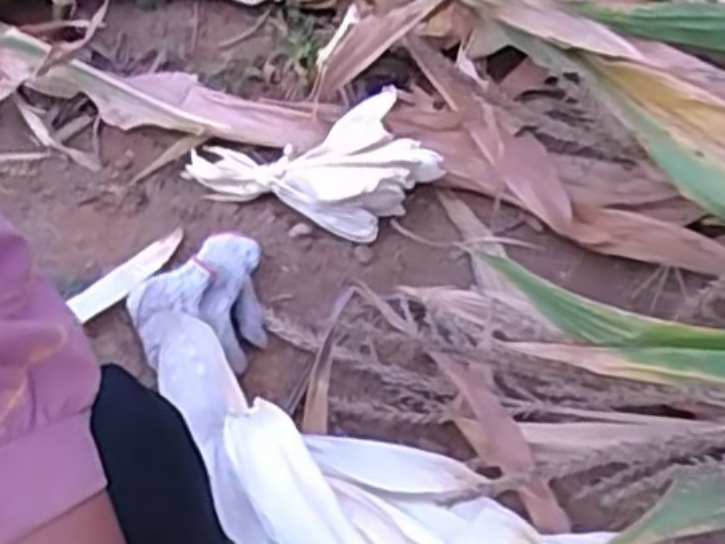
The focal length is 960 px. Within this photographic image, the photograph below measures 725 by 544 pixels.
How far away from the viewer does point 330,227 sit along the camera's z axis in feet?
3.25

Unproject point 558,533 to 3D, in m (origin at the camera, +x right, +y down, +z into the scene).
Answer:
(0.157, 0.209, 0.771)

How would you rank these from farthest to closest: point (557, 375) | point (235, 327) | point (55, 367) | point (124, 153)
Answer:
point (124, 153), point (235, 327), point (557, 375), point (55, 367)

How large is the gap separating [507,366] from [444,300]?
154mm

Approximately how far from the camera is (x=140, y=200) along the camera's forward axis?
1.05m

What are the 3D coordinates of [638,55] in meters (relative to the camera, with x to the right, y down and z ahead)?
(0.258, -0.202, 0.899)

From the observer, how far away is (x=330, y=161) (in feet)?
3.21

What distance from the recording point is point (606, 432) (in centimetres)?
78.7

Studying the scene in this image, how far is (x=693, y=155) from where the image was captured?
2.775 feet

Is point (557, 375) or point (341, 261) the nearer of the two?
point (557, 375)

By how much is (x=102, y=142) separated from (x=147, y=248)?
18.2 cm

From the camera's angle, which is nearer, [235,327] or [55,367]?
[55,367]

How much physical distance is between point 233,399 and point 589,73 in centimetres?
44.0

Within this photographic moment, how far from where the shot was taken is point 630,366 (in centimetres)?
73.8

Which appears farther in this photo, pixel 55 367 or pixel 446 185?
pixel 446 185

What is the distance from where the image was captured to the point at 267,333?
0.90 m

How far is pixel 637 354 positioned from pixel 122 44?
77.1cm

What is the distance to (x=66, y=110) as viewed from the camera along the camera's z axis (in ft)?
3.62

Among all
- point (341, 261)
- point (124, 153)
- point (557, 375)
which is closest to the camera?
point (557, 375)

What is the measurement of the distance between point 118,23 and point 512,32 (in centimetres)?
52.6

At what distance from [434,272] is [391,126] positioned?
0.16m

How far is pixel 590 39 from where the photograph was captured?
3.038 ft

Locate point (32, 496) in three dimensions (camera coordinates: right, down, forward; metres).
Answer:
(-0.100, 0.068, 0.288)
